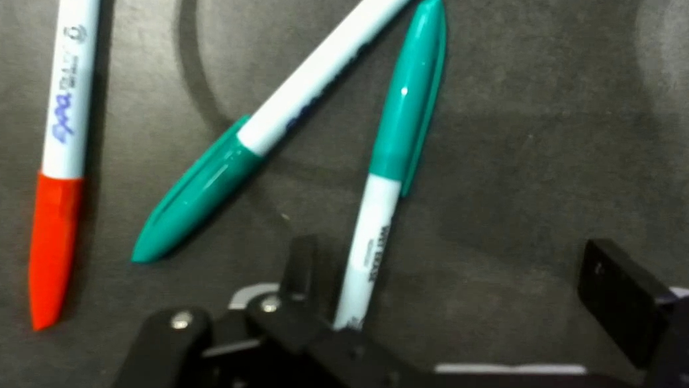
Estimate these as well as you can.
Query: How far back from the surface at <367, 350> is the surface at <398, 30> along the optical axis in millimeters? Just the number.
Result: 55
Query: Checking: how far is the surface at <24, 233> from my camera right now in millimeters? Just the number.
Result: 162
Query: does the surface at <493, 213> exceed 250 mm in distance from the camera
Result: no
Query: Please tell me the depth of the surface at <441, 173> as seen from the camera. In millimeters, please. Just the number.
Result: 152
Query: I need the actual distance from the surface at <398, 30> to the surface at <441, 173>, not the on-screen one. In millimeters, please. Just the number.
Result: 45
